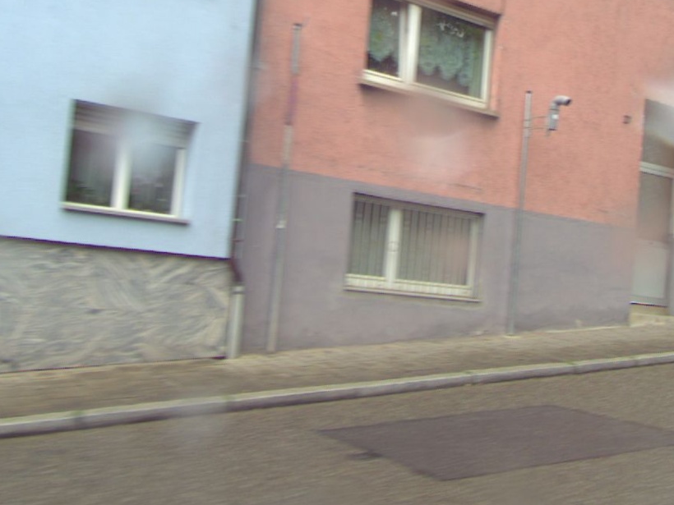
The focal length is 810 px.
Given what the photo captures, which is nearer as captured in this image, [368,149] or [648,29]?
[368,149]

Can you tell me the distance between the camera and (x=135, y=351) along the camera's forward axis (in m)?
8.35

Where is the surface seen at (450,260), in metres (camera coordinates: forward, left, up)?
(11.16, -1.53, -0.10)

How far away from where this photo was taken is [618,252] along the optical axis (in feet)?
41.3

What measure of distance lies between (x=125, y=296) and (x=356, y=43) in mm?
4034

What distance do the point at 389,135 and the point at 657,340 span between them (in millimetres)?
4243

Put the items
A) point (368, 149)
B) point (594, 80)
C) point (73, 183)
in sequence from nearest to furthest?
1. point (73, 183)
2. point (368, 149)
3. point (594, 80)

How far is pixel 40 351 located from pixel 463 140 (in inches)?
236

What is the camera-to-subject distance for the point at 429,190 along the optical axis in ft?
34.5

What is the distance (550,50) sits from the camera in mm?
11637

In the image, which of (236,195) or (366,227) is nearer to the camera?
(236,195)

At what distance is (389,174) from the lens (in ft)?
33.2

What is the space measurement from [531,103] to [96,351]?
22.5 ft

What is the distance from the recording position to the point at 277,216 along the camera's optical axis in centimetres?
922

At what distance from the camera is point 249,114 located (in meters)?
9.04

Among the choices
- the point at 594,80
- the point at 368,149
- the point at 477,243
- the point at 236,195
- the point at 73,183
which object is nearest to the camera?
the point at 73,183

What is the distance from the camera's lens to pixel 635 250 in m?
13.3

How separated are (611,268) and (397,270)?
3865 millimetres

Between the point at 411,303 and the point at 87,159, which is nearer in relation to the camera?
the point at 87,159

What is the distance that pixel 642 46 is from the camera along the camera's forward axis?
1279cm

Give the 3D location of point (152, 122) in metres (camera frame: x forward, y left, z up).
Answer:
(8.50, 1.98, 1.33)

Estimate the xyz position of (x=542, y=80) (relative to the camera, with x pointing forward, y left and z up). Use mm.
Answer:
(11612, -2925, 2373)

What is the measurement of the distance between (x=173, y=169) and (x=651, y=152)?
28.6 ft
